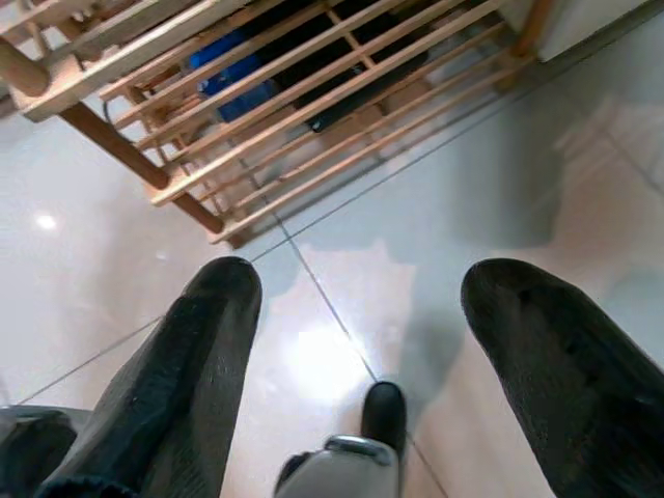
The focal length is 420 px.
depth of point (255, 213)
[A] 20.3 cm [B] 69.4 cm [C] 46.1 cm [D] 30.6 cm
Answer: [B]
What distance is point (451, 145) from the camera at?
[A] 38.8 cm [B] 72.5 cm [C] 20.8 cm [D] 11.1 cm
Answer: [B]
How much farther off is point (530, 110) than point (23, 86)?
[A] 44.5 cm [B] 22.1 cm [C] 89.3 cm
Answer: [A]
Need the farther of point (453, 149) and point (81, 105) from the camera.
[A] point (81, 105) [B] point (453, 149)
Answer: [B]
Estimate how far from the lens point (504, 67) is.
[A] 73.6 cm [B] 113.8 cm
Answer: [A]
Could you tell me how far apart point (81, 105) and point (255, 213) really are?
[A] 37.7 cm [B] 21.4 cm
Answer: [A]
